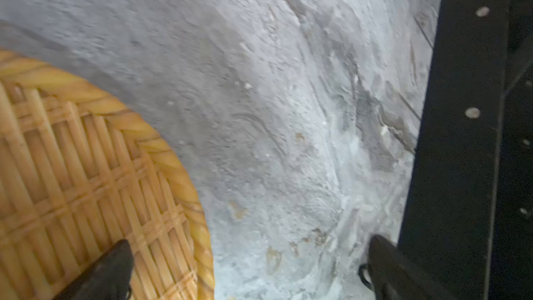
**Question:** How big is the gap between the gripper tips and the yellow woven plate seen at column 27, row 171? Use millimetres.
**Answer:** My estimate: 82 millimetres.

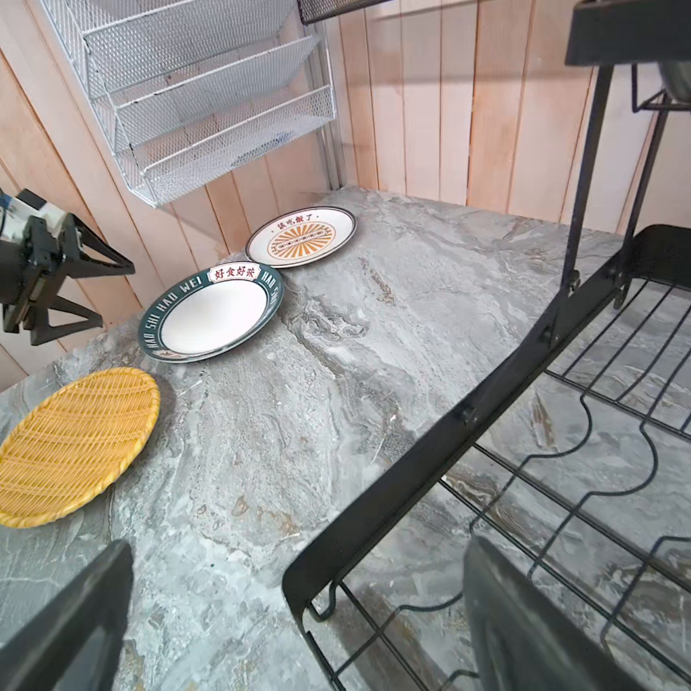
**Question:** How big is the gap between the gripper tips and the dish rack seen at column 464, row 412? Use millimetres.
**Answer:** My estimate: 186 millimetres.

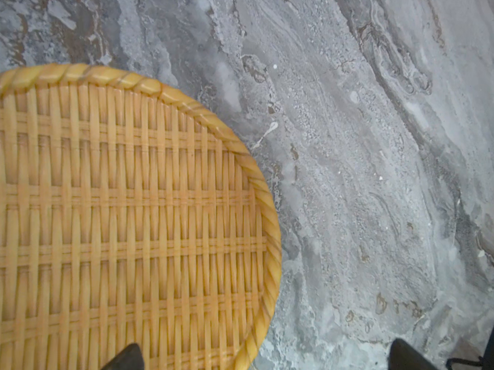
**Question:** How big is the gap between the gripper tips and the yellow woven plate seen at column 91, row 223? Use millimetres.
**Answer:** My estimate: 106 millimetres.

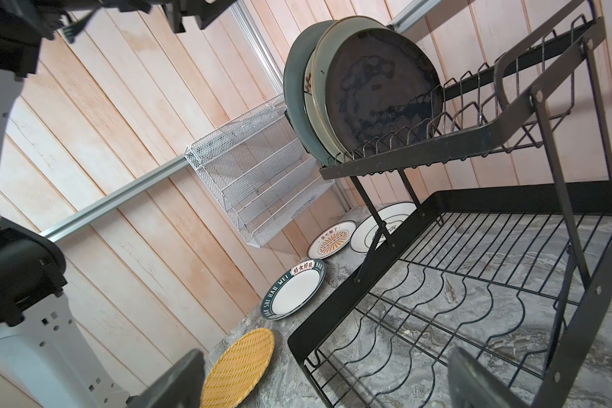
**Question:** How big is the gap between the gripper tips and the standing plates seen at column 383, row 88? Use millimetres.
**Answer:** My estimate: 364 millimetres.

